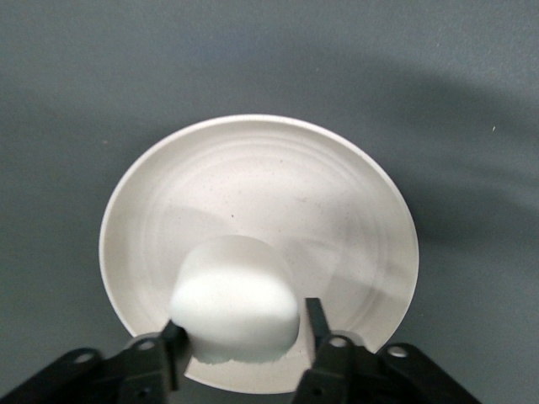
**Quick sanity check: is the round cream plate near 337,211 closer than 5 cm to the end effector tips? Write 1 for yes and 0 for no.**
0

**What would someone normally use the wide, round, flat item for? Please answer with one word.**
Serving

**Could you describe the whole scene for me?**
A smooth, rounded white object that looks like a steamed bun sits near the front edge of a round off-white plate on a plain grey surface. Two black gripper fingers reach in from the bottom of the view, one on either side of the white object.

